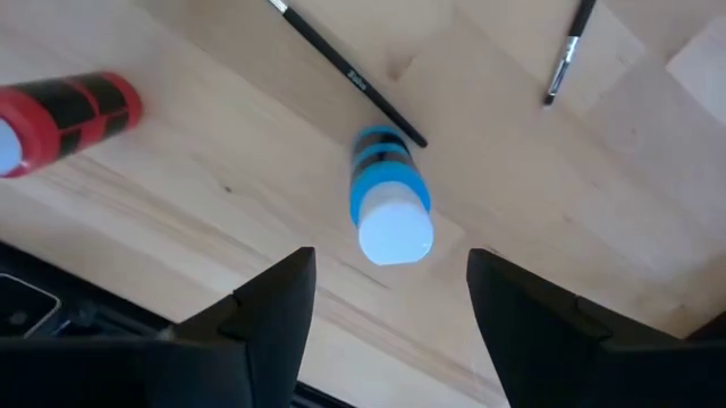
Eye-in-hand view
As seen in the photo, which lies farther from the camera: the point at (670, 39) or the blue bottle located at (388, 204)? The point at (670, 39)
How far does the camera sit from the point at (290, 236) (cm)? 24.5 cm
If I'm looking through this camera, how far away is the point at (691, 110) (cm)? 21.3 cm
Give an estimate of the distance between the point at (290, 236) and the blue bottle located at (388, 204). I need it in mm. 132 mm
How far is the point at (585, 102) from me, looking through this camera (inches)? 8.3 in
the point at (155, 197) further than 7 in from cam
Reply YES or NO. YES
